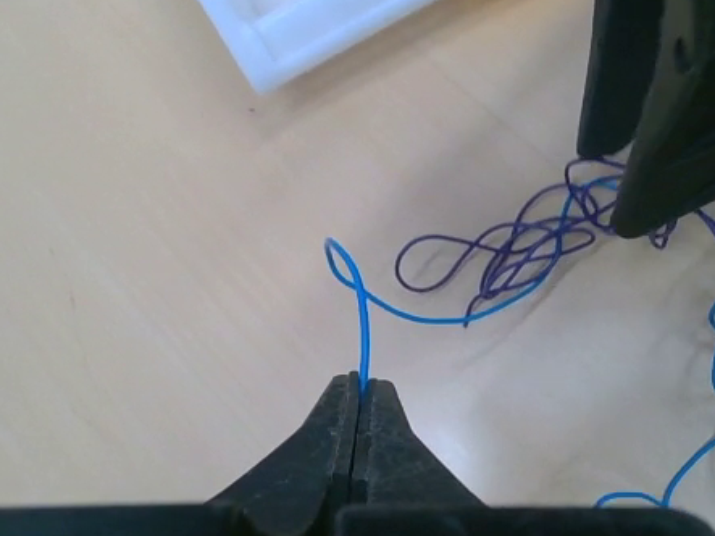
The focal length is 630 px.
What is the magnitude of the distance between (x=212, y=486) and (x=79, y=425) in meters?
0.08

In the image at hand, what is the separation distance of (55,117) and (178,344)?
0.16m

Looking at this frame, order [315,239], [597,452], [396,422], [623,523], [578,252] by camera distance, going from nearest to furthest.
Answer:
[623,523]
[396,422]
[597,452]
[578,252]
[315,239]

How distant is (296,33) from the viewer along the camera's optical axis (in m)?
0.29

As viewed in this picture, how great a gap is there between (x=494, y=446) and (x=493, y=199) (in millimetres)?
110

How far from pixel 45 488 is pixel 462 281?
233 mm

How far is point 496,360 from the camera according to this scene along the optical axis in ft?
0.88

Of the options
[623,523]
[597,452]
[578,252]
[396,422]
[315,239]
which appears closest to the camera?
[623,523]

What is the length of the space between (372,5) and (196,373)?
0.622ft

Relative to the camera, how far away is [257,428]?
292mm

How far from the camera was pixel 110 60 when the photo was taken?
1.226 ft

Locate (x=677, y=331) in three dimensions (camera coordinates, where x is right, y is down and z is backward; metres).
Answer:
(0.131, 0.026, -0.251)

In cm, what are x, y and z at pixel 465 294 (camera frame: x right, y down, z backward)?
(4.8, 1.2, -28.0)

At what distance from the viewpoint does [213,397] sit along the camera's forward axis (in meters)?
0.30

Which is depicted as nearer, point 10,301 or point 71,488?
point 71,488

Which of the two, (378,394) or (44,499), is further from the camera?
(44,499)

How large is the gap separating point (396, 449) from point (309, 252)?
0.710ft

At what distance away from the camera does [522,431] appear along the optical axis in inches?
10.16

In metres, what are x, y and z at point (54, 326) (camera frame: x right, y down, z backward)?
(-0.161, 0.032, -0.340)

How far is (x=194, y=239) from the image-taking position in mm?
328

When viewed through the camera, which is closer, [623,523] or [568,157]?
[623,523]

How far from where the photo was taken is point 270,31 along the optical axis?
0.962 feet

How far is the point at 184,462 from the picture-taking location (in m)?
0.30
